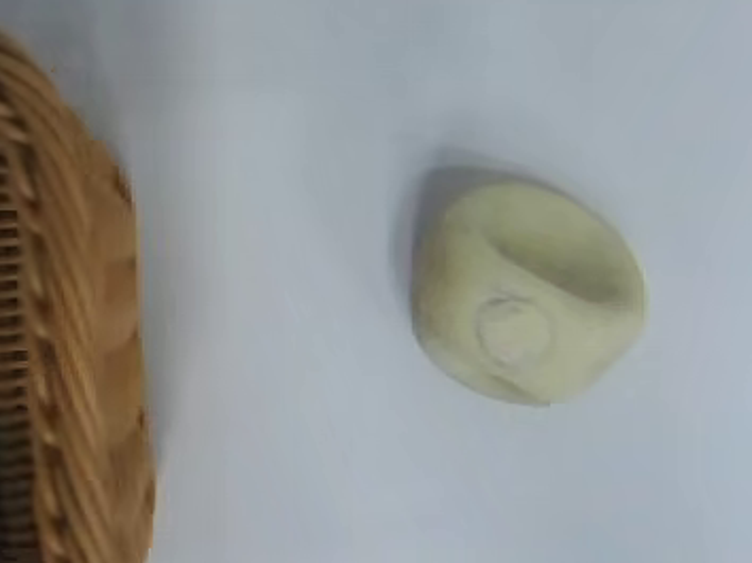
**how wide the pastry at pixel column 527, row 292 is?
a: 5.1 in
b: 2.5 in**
b

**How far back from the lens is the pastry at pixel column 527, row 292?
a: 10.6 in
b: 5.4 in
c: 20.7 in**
a

